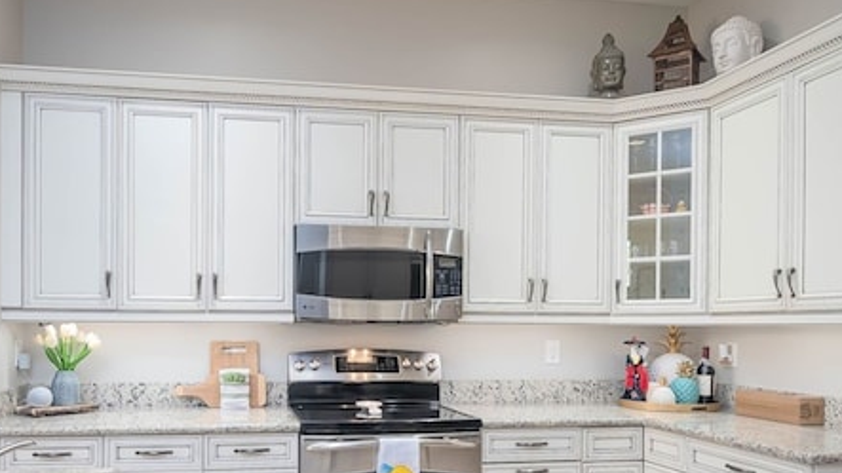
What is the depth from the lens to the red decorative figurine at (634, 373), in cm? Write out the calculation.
Edges: (636, 339), (635, 400)
Real size across the view ≈ 32.7 cm
Size in the image = √((636 - 635)² + (400 - 339)²) = 61 px
Focal length ≈ 660 px
Distance from the camera = focal length · real size / size in the image = 660 · 32.7 / 61 = 353.8 cm
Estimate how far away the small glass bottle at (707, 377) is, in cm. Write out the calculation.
Edges: (705, 345), (705, 403)
Real size across the view ≈ 29.1 cm
Size in the image = 403 - 345 = 58 px
Distance from the camera = focal length · real size / size in the image = 660 · 29.1 / 58 = 331.1 cm
